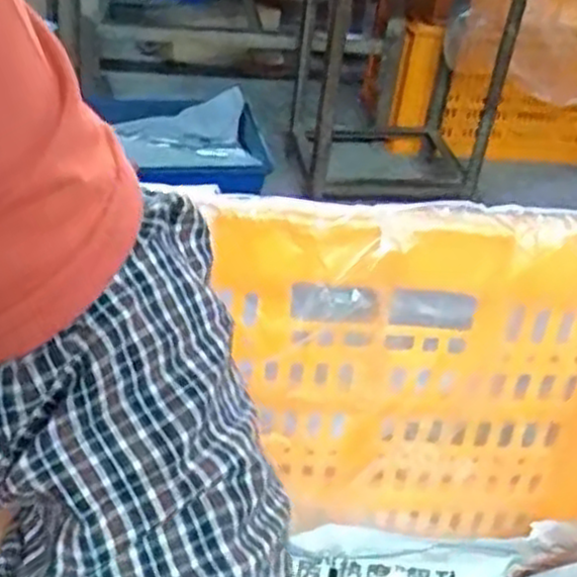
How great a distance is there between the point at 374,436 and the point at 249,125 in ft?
4.045

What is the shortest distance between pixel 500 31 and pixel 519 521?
3.431ft

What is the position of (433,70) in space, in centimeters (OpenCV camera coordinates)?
(27.8, -42.1, 153.6)

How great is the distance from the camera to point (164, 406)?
0.813 ft

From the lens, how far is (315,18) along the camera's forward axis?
1437 millimetres

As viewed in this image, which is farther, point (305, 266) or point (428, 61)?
point (428, 61)

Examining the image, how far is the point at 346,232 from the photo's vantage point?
365 mm

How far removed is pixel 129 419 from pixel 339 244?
15.7 centimetres

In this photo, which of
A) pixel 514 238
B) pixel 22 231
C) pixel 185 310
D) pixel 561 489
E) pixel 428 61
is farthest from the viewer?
pixel 428 61

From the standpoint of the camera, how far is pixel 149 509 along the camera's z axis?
0.782 feet

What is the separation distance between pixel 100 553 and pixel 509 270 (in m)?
0.233

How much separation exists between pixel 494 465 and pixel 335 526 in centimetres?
9.6

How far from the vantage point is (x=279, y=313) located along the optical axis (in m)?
0.387

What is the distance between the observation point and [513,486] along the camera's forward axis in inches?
18.37

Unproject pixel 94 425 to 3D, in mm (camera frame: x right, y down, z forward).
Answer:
(-57, 41, 236)

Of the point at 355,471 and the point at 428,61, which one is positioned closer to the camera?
the point at 355,471

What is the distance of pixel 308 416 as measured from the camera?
427 millimetres

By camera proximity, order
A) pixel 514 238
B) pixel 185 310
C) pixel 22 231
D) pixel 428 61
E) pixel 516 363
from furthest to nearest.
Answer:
pixel 428 61, pixel 516 363, pixel 514 238, pixel 185 310, pixel 22 231

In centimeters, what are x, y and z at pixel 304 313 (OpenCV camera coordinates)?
(0.8, 1.2, 38.6)

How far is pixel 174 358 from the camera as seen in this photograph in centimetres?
25.3

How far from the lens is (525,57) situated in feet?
4.580

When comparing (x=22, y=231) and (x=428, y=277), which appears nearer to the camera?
(x=22, y=231)

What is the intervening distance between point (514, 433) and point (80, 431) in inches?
10.71
